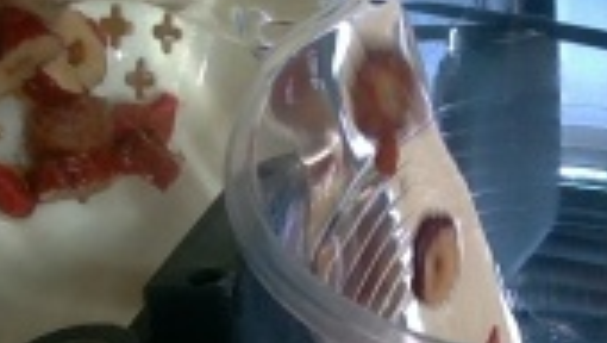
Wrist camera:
Q: Give the depth of point 419,83 relative to the camera. Report lengths in cm.
A: 12.2
Q: How much distance separates the camera from point 462,141? Report lengths in cm.
A: 13.4
Q: Relative to the camera, is point 490,130 nearer than point 180,130?
A: Yes
